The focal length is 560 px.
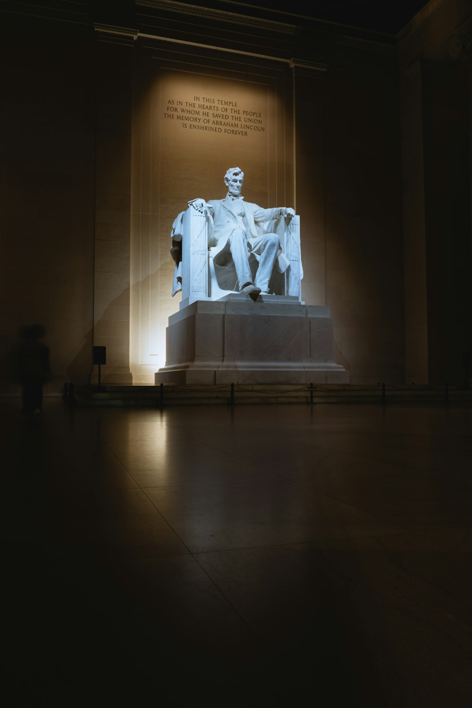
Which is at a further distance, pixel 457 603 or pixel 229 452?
pixel 229 452

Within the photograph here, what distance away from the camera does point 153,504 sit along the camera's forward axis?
1.90 meters

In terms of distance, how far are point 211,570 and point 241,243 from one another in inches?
365

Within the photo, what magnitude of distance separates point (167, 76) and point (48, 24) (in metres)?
2.80

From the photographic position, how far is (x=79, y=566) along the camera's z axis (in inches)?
51.1

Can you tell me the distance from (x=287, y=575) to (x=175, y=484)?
106 centimetres

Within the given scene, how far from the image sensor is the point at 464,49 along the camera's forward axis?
12453mm

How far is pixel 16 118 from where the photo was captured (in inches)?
476

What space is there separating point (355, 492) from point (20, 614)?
1.35m

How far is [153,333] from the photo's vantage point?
12820 millimetres

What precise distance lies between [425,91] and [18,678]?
1581 centimetres

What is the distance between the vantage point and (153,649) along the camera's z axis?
91cm

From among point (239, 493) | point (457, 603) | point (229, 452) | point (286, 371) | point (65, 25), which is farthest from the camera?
point (65, 25)

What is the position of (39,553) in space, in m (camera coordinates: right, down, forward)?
(-0.50, 0.50, 1.40)

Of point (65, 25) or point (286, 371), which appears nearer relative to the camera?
point (286, 371)

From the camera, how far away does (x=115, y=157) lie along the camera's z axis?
12555mm

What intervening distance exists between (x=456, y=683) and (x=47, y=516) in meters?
1.32

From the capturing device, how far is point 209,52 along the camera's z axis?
1372 centimetres

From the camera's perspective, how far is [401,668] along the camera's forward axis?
0.86 m

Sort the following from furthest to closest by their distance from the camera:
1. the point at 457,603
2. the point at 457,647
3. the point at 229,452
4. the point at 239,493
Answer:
1. the point at 229,452
2. the point at 239,493
3. the point at 457,603
4. the point at 457,647

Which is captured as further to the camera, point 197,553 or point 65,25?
point 65,25

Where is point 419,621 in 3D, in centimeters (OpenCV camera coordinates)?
(33, 49, 101)

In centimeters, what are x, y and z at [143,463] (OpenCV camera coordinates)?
(-46, 54, 274)
